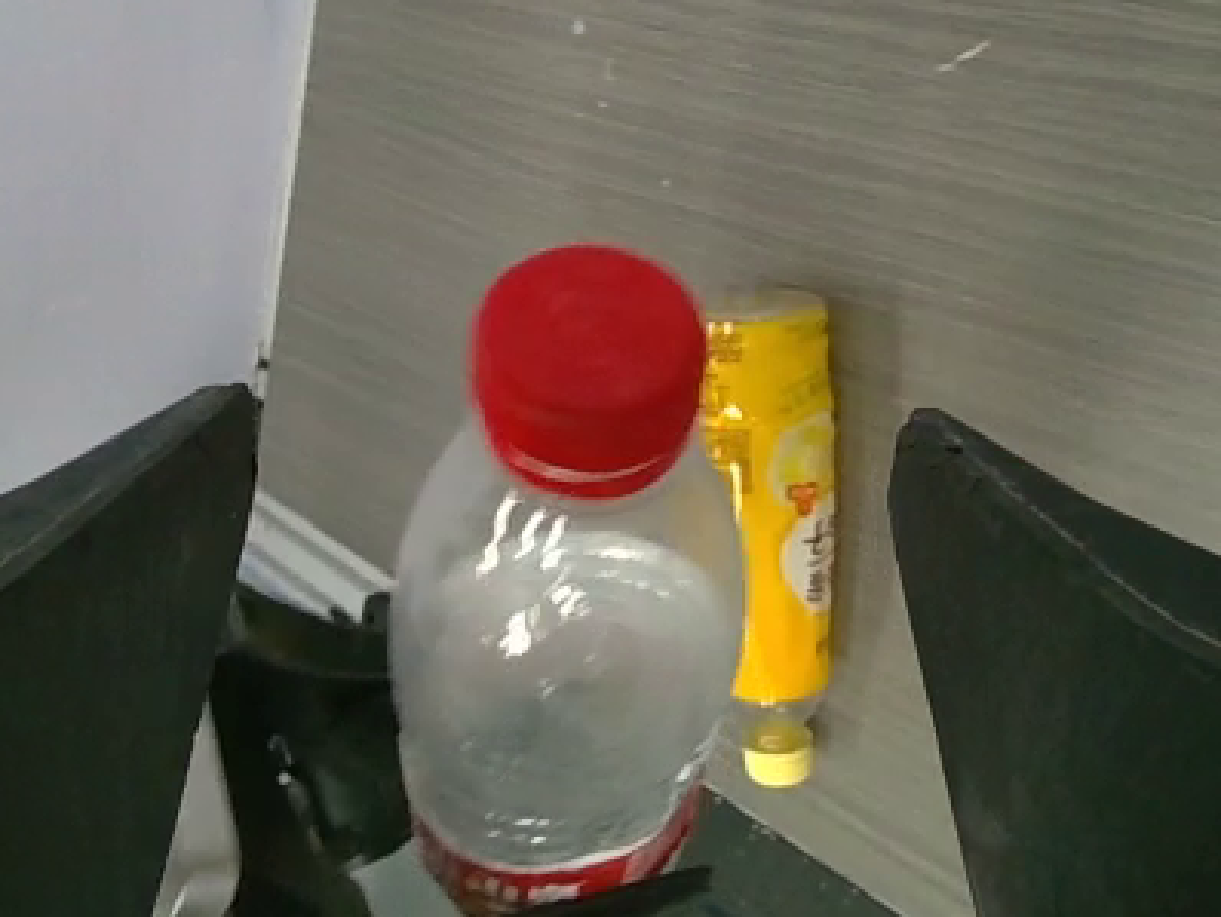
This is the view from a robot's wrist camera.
Exceeds 0.66 inches in width: the red cap near <587, 332>? Reply YES or NO.
YES
As seen in the photo, which lies farther from the camera: the red cap near <587, 332> or the yellow cap near <777, 752>?
yellow cap
What's the camera depth reading for the bottle near <566, 593>? In inches, please. Roughly is fine.
7
